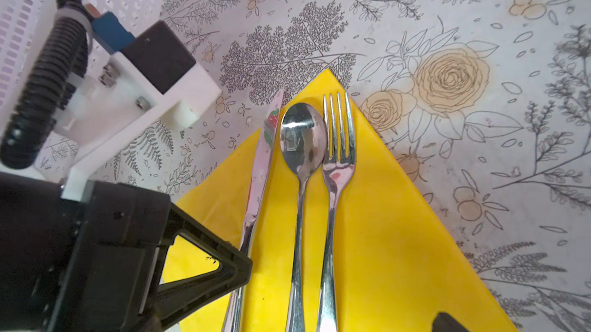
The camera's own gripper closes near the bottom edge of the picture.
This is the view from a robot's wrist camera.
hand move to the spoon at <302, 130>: right: 6 mm / up: 30 mm / forward: 111 mm
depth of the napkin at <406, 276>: 149 mm
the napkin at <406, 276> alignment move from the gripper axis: right: 60 mm / down: 26 mm
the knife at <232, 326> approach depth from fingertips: 63 mm
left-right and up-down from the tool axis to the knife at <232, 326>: left: 43 mm / down: 83 mm
